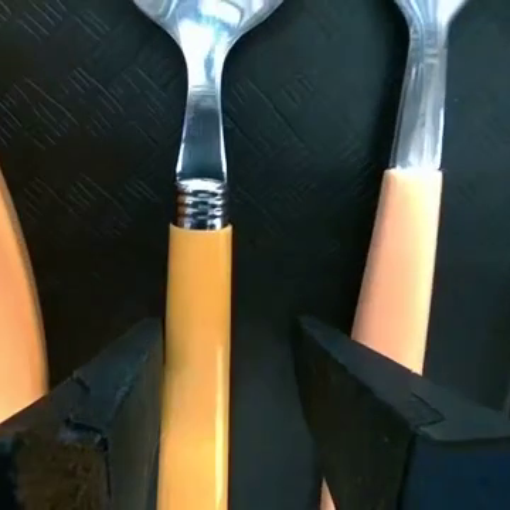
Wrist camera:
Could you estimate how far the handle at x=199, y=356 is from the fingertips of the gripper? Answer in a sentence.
The straight-line distance between the gripper tips and the handle at x=199, y=356 is 11 millimeters.
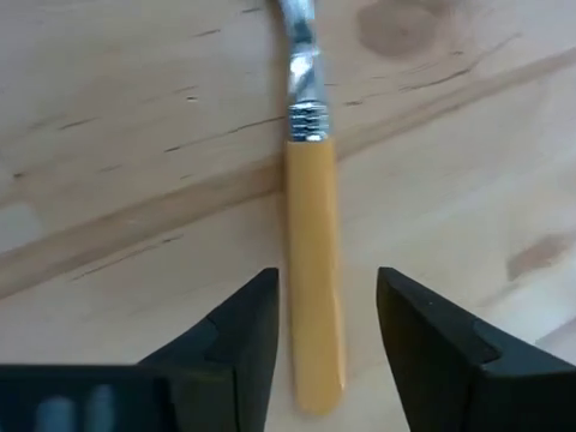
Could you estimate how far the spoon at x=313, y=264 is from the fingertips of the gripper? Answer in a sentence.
The straight-line distance between the gripper tips and the spoon at x=313, y=264 is 12 millimeters.
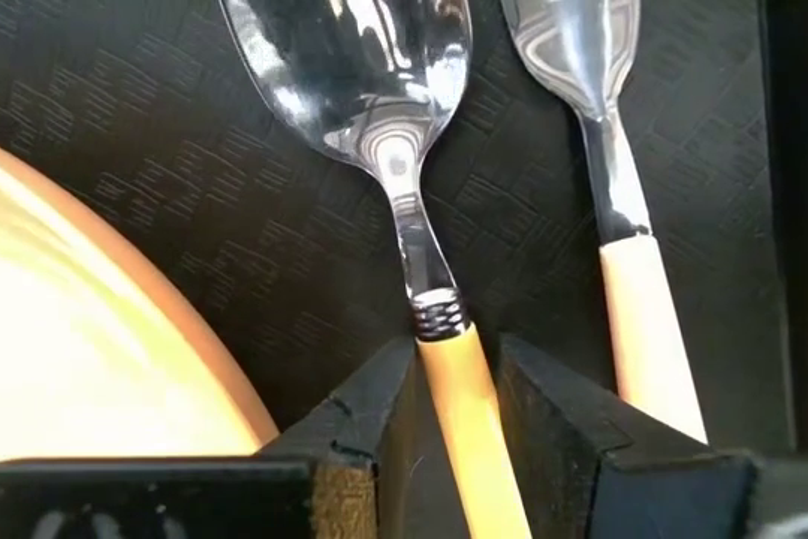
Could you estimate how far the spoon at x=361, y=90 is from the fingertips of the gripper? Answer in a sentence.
The straight-line distance between the gripper tips and the spoon at x=361, y=90 is 59 millimeters.
